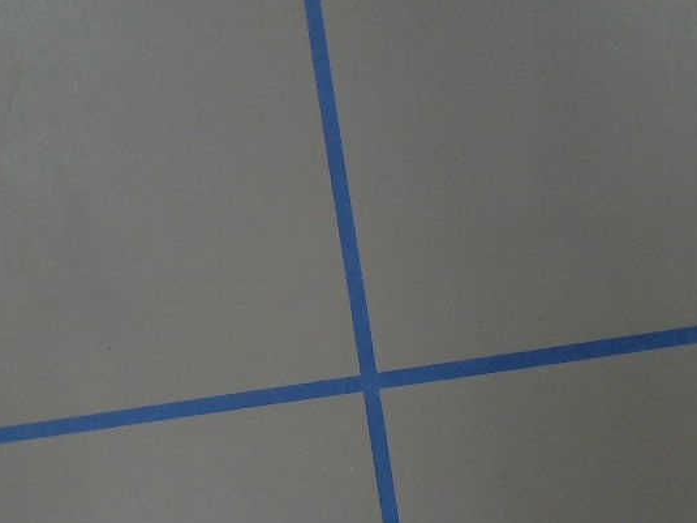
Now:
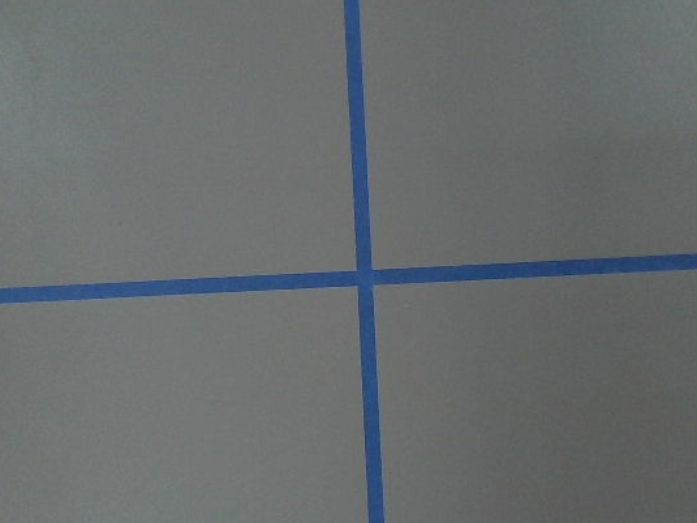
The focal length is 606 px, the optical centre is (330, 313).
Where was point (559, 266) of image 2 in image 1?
[576, 350]
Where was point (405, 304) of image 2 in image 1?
[415, 406]
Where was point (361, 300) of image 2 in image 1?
[368, 406]
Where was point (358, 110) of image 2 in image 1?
[345, 205]
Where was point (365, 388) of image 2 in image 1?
[382, 497]
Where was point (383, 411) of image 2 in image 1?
[404, 520]
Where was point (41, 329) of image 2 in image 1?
[44, 466]
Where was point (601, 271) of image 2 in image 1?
[621, 352]
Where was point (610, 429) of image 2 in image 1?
[647, 519]
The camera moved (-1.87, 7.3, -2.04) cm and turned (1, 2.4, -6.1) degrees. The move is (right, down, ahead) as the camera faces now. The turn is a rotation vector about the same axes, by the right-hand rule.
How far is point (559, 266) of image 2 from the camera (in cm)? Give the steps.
Match in image 1: (576, 350)
Lens distortion: small
Corrected for the turn = (576, 350) rotated by (-1, -2.4, 6.1) degrees = (542, 384)
Disparity in y = 384 - 266 = 118 px
Pixels from centre = 384 - 313 = 71 px
Depth = (focal length * move down - pixels from centre * move ahead) / disparity = (606 * 7.3 - 71 * (-2.04)) / 118 = (4423.8 - (-144.84)) / 118 = 4568.64 / 118 = 38.7 cm
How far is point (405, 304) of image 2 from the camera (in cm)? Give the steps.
Match in image 1: (415, 406)
Lens distortion: small
Corrected for the turn = (415, 406) rotated by (-1, -2.4, 6.1) degrees = (379, 424)
Disparity in y = 424 - 304 = 120 px
Pixels from centre = 424 - 313 = 111 px
Depth = (focal length * move down - pixels from centre * move ahead) / disparity = (606 * 7.3 - 111 * (-2.04)) / 120 = (4423.8 - (-226.44)) / 120 = 4650.24 / 120 = 38.8 cm
